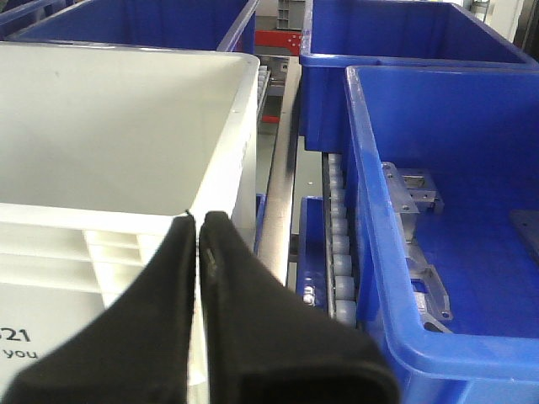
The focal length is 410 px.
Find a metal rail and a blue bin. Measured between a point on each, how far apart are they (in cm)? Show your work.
Metal rail: pixel (274, 246), depth: about 49.1 cm
Blue bin: pixel (461, 124), depth: about 61.5 cm
Gap across the image: about 32.1 cm
Depth gap = 61.5 - 49.1 = 12.4 cm
Distance = sqrt(gap across the image^2 + depth gap^2) = sqrt(32.1^2 + 12.4^2) = 34.4 cm
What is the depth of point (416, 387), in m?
0.25
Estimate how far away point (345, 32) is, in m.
0.99
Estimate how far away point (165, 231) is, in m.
0.22
